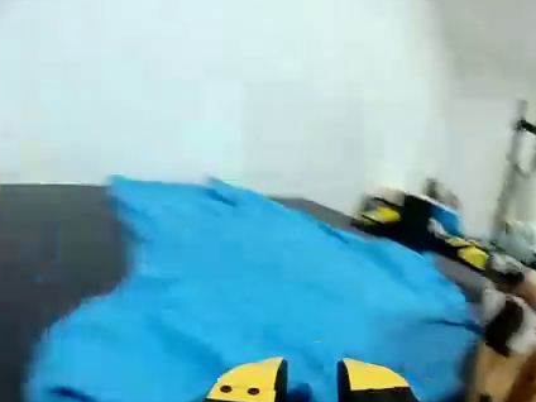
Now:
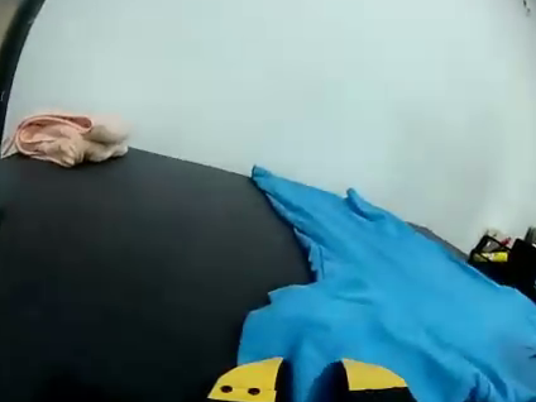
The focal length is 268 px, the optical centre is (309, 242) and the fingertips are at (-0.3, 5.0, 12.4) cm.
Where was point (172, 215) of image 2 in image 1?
[22, 247]
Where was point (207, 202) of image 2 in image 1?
[54, 225]
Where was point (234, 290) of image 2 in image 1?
[58, 306]
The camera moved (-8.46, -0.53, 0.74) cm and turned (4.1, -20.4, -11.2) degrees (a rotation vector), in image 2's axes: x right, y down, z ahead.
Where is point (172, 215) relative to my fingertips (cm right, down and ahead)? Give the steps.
In image 1: (22, 247)
Lens distortion: too large to triangulate
Estimated depth ≈ 24.1 cm
Right of the camera ≈ -13.6 cm
Down from the camera ≈ -2.6 cm
Offset = (right, down, depth) - fingertips = (-13.6, -2.6, 24.1) - (-0.3, 5.0, 12.4) = (-13.3, -7.6, 11.7) cm
Would the fingertips close on that exact spot? no
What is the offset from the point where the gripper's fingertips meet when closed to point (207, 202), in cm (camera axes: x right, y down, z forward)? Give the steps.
In image 1: (54, 225)
Lens distortion: too large to triangulate
Estimated depth ≈ 31.6 cm
Right of the camera ≈ -12.7 cm
Down from the camera ≈ -4.9 cm
Offset = (right, down, depth) - fingertips = (-12.7, -4.9, 31.6) - (-0.3, 5.0, 12.4) = (-12.4, -9.9, 19.2) cm
Would the fingertips close on that exact spot? no
